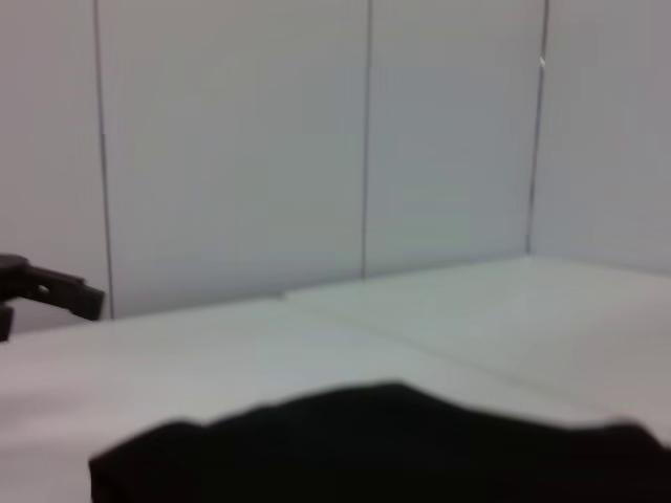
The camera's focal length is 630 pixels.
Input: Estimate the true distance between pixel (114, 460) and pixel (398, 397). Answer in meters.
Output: 0.222
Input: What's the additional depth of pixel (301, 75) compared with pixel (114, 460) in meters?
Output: 0.536
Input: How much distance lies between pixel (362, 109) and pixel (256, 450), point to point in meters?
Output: 0.693
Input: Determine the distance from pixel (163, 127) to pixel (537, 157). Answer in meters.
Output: 0.743
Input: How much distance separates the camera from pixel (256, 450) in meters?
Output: 0.427
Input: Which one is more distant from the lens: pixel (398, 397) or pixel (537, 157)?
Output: pixel (537, 157)
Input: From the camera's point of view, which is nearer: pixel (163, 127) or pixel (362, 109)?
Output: pixel (163, 127)
